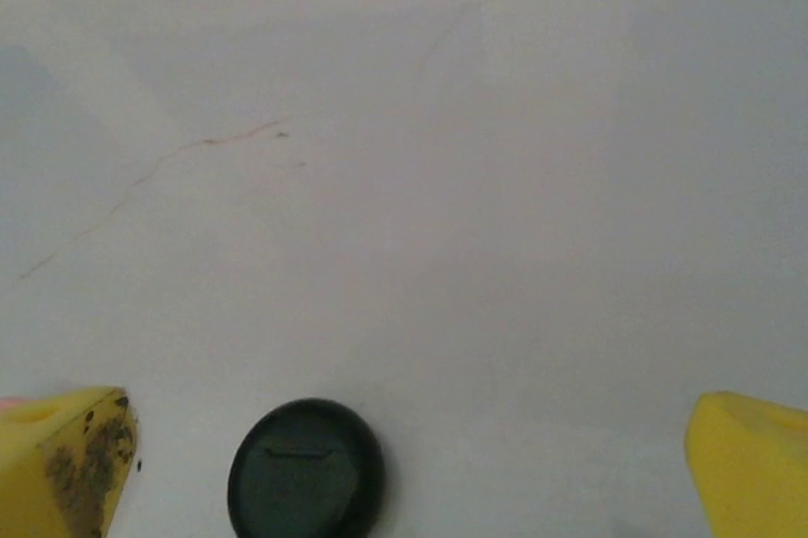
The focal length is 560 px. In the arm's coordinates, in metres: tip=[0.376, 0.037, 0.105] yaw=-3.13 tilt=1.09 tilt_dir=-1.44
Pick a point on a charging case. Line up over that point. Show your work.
Charging case: pixel (305, 474)
Where the gripper would land: (472, 501)
Gap right in the picture ≈ -0.047 m
Gap up in the picture ≈ 0.006 m
Picture right, in the arm's axes = (cos(yaw), sin(yaw)) = (cos(-3.13), sin(-3.13)) = (-1.000, -0.012)
Picture up, in the arm's axes = (-sin(yaw), cos(yaw)) = (0.012, -1.000)
Move = gap right * picture right + gap up * picture up = -0.047 * (-1.000, -0.012) + 0.006 * (0.012, -1.000) = (0.047, -0.005) m
New position = tip + move = (0.376, 0.037) + (0.047, -0.005) = (0.423, 0.032) m
Length of the move = sqrt(0.047^2 + (-0.005)^2) = 0.047 m
Already lined up (within 0.02 m)? 0.047 >= 0.02, so no
